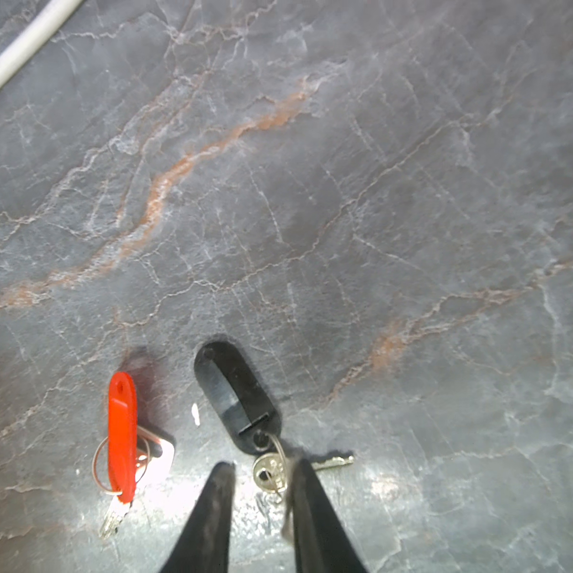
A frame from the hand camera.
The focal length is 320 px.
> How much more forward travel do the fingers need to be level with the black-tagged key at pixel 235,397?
approximately 0.037 m
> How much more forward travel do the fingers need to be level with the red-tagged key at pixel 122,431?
approximately 0.029 m
